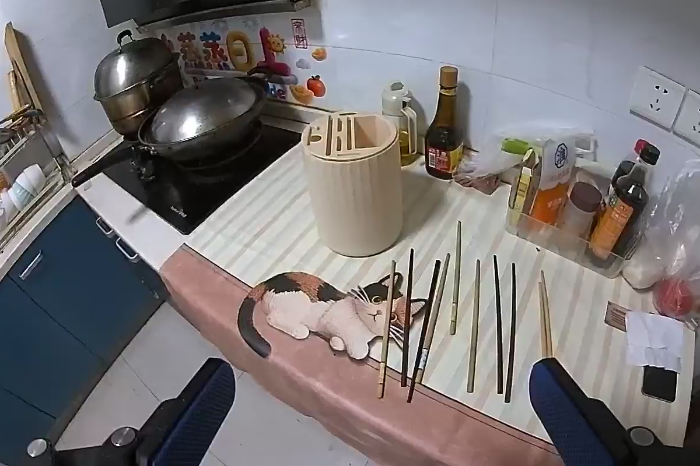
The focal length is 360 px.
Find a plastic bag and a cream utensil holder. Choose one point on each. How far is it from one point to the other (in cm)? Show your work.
Plastic bag: at (683, 253), depth ≈ 44.4 cm
Cream utensil holder: at (349, 150), depth ≈ 47.6 cm
Gap across the image ≈ 57.5 cm
Depth gap = 47.6 - 44.4 = 3.2 cm
Distance = √(gap across the image² + depth gap²) = √(57.5² + 3.2²) = 57.6 cm
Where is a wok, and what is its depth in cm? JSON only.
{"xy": [217, 111], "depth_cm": 70.9}
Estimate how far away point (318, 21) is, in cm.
67.9
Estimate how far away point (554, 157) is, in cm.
52.3
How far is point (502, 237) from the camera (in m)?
0.632
